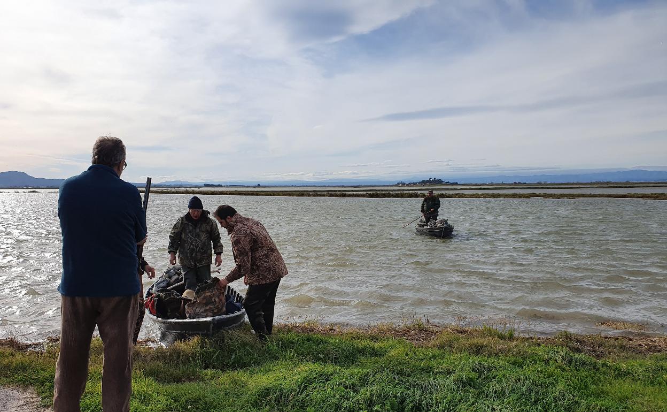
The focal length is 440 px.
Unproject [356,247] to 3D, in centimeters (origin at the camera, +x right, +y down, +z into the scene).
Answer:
(108, 198, 2083)

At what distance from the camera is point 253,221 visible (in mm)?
6488

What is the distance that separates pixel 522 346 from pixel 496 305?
14.1ft

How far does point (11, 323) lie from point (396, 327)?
827 cm

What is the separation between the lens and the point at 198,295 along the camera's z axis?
7215mm

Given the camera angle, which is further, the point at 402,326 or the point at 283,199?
the point at 283,199

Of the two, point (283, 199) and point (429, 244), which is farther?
point (283, 199)

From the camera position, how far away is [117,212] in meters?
3.52

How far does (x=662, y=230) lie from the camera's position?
1028 inches

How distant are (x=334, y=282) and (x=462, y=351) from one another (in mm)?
7253

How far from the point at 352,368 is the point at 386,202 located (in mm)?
57792

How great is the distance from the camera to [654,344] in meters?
7.45

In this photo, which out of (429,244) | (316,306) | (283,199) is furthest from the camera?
(283,199)

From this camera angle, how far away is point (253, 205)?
61.2m

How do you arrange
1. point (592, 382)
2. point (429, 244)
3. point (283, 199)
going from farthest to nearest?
point (283, 199) > point (429, 244) > point (592, 382)

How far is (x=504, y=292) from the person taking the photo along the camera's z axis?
39.6 feet

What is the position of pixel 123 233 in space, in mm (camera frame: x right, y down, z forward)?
(-1727, 222, 3582)

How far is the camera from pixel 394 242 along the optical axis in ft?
73.6

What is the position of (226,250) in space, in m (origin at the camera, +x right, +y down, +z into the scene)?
(-5.11, 2.13, 20.80)

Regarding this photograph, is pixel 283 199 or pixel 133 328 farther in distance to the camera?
pixel 283 199

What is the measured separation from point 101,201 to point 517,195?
267 feet

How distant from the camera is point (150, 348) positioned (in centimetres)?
732

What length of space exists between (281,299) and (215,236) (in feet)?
12.9
